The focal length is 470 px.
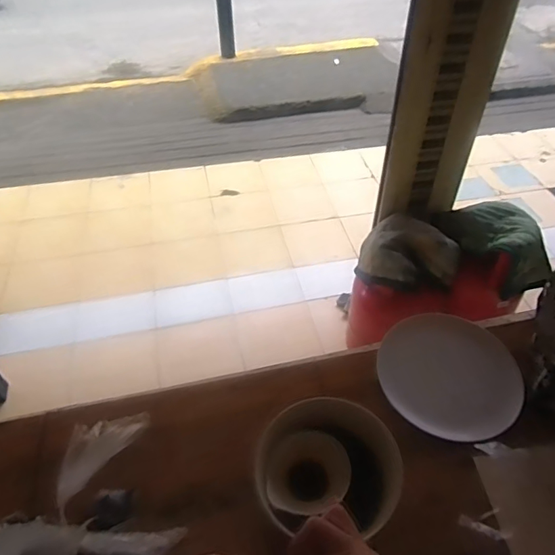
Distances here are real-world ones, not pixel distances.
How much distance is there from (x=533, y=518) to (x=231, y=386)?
436 mm

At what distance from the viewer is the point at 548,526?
22.57 inches

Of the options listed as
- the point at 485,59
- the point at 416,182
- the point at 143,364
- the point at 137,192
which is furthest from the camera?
the point at 137,192

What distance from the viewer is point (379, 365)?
0.74 meters

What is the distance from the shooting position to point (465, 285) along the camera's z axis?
1.42 meters

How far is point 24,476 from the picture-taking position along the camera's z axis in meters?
0.65

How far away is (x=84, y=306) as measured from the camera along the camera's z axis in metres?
1.88

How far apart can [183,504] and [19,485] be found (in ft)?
0.70

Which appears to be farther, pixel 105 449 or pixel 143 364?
pixel 143 364

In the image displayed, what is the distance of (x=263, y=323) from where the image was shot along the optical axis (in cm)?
187.2

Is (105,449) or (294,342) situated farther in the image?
(294,342)

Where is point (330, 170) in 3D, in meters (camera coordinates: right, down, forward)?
(0.290, -0.579, 2.551)

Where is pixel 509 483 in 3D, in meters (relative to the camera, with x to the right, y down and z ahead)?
(0.304, 0.269, 0.609)

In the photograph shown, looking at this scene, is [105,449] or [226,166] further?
[226,166]

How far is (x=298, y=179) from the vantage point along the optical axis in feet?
8.16

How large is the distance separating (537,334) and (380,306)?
0.66 meters

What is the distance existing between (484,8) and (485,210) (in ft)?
1.85

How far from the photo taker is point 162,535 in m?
0.58

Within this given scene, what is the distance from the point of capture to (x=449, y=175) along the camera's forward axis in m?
1.41

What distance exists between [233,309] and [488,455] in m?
1.36

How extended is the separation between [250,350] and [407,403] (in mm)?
1135

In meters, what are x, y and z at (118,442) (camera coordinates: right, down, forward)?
(-0.202, 0.210, 0.622)

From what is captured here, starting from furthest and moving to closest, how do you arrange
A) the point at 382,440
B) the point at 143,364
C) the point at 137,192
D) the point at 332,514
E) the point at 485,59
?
the point at 137,192 > the point at 143,364 > the point at 485,59 > the point at 382,440 > the point at 332,514
